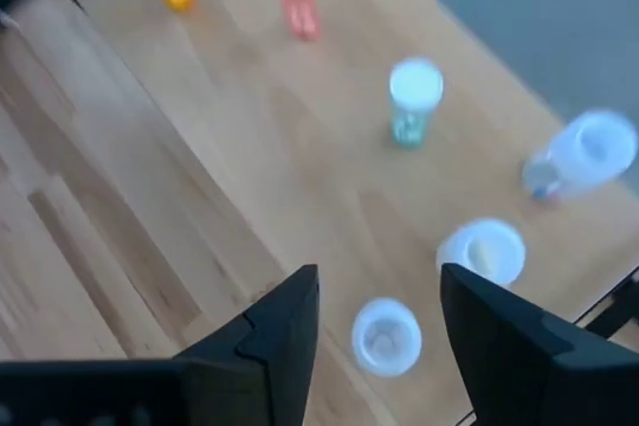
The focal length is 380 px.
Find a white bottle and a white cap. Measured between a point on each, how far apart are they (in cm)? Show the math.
White bottle: at (587, 155), depth: about 18.1 cm
White cap: at (417, 84), depth: about 18.9 cm
Difference in the image plane: about 8.7 cm
Depth difference = 18.9 - 18.1 = 0.8 cm
Total distance = sqrt(difference in the image plane^2 + depth difference^2) = sqrt(8.7^2 + 0.8^2) = 8.7 cm
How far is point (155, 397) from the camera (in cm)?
3.5
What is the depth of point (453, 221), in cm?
23.7
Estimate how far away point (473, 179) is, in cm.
24.0
